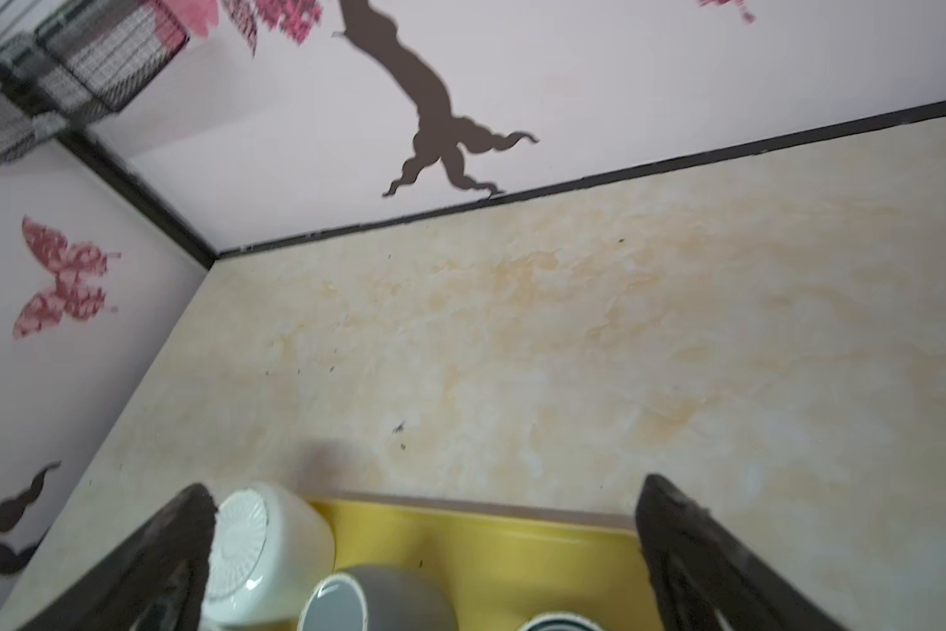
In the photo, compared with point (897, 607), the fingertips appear higher.
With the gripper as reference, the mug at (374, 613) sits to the left.
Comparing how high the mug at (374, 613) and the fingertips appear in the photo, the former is lower.
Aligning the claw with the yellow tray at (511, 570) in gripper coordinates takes 6.3 cm right and 25.1 cm down.
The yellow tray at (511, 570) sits 29.1 cm from the gripper's fingertips.
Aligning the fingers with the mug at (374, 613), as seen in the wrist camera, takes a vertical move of 20.6 cm down.
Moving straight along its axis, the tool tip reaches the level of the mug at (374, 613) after 8.1 cm.
